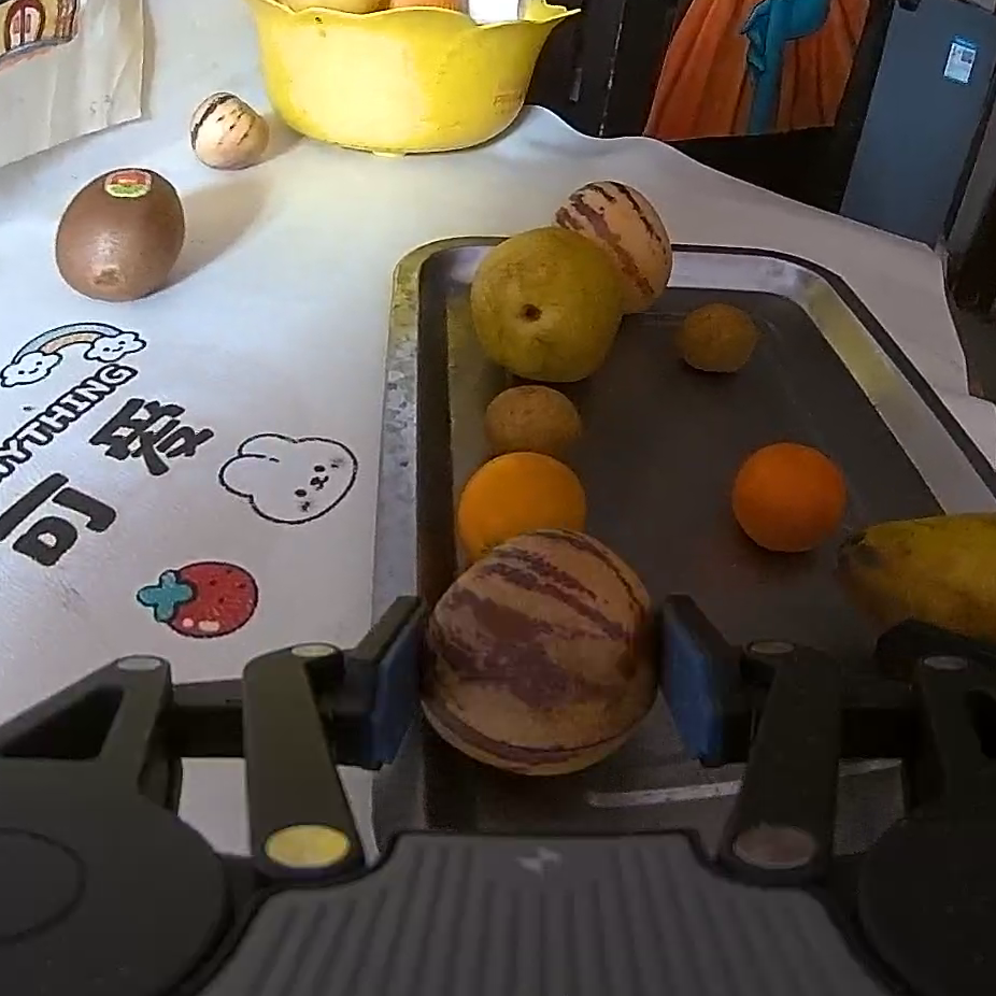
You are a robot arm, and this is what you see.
Prompt: The striped melon-like fruit near <542, 673> less wide than 6cm?
1. No
2. Yes
Response: 2

Prompt: What's the distance between the striped melon-like fruit near <542, 673> and the brown kiwi-like fruit near <124, 227>?
1. 15cm
2. 25cm
Response: 2

Prompt: What's the distance to the yellow bowl from the camera position?
1. 41cm
2. 24cm
3. 14cm
4. 70cm
Response: 1

